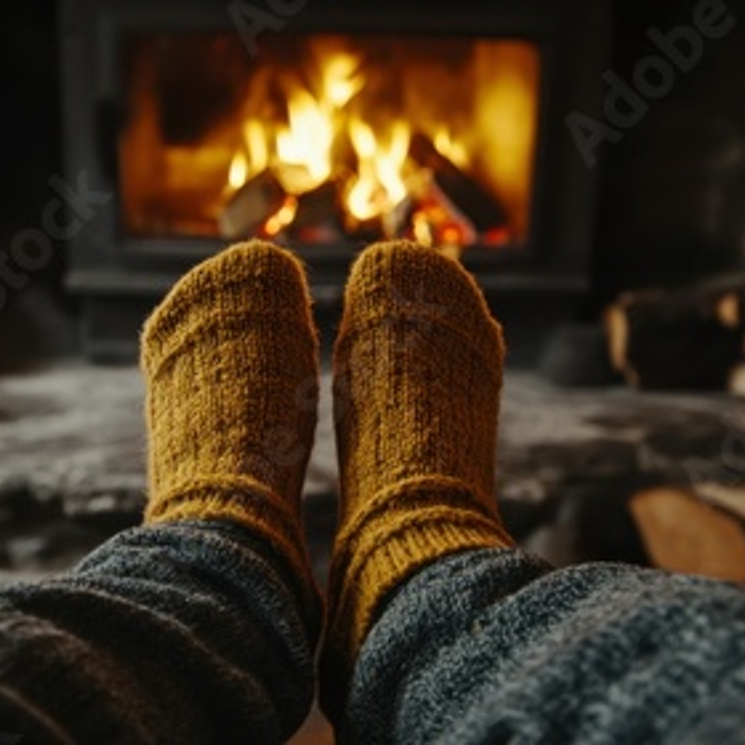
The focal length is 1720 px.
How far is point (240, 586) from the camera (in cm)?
103.7
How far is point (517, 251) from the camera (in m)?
1.758
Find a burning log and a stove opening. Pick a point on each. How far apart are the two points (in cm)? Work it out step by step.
Burning log: at (456, 187), depth ≈ 176.4 cm
Stove opening: at (331, 139), depth ≈ 177.9 cm
Gap across the image ≈ 13.8 cm
Depth gap = 177.9 - 176.4 = 1.5 cm
Total distance = √(gap across the image² + depth gap²) = √(13.8² + 1.5²) = 13.9 cm
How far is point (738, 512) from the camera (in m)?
1.383
